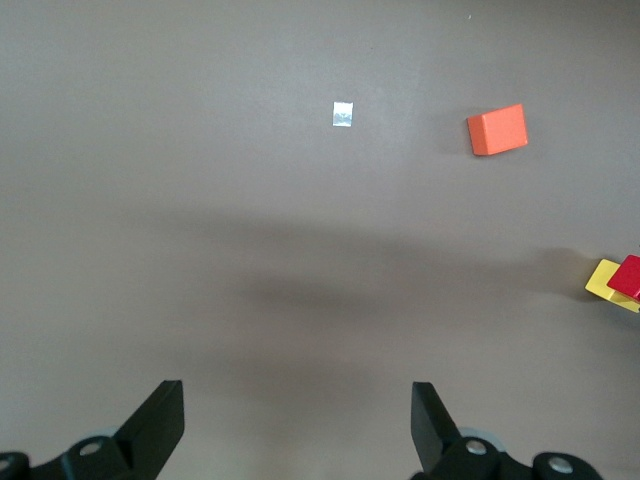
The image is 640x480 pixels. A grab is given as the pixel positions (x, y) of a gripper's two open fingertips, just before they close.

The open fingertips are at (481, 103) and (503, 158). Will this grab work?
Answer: Yes

